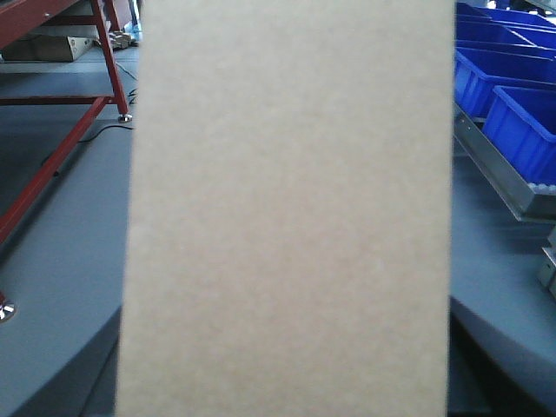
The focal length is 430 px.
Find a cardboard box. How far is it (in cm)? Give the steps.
Position in the image: (291, 208)
Endpoints: (129, 205), (450, 211)
Size in pixels = √((450 - 129)² + (211 - 205)²) = 321 px
True size ≈ 5.3 cm
Depth = focal length · true size / size in pixels = 430 · 5.3 / 321 = 7.1 cm
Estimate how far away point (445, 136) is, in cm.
7.2
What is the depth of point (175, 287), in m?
0.071
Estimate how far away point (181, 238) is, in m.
0.070
